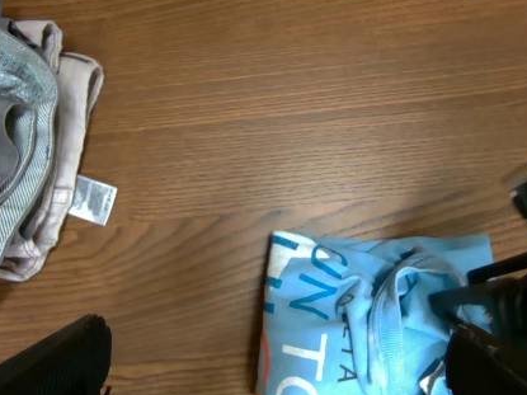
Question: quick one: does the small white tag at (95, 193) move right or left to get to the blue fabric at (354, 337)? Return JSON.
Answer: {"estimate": "right"}

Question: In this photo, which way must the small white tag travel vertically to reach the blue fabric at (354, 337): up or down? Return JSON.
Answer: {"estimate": "down"}

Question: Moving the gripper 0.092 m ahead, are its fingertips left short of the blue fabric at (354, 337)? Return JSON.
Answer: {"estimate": true}

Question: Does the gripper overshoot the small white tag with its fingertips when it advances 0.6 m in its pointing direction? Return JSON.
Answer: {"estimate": true}

